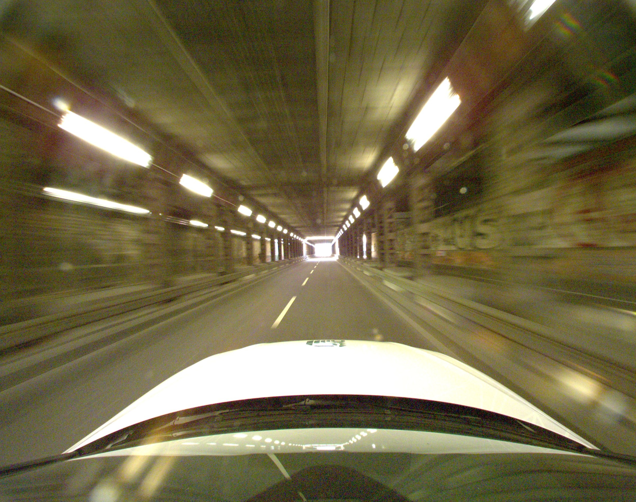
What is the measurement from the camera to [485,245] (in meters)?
13.2

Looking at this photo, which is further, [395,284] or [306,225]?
[306,225]

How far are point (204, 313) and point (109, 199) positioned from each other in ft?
34.4

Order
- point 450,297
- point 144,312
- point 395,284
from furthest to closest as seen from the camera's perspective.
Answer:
point 395,284 → point 144,312 → point 450,297

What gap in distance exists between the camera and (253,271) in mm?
14474

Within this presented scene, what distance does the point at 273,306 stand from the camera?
22.7 feet

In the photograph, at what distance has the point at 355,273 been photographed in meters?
15.7

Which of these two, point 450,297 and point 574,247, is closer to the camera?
point 450,297

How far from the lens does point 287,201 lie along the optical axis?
15016mm

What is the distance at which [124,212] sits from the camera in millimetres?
12916

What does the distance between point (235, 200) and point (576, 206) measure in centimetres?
1426

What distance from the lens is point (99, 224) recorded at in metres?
11.7

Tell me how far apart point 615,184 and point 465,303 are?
7.98 metres

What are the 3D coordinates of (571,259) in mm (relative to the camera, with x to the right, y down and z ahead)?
(8911, 339, 8527)

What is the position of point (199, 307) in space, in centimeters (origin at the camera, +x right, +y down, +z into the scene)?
(-375, 176, 728)

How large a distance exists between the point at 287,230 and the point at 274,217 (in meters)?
7.92

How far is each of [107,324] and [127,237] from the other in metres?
11.0

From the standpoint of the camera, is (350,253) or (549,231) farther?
(350,253)

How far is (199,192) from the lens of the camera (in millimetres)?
8946

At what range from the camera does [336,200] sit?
1538cm

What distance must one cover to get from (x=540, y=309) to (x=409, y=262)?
62.7 feet

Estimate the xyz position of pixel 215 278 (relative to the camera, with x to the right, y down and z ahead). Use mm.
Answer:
(-4253, 1132, 9492)

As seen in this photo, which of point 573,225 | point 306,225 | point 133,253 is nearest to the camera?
point 573,225
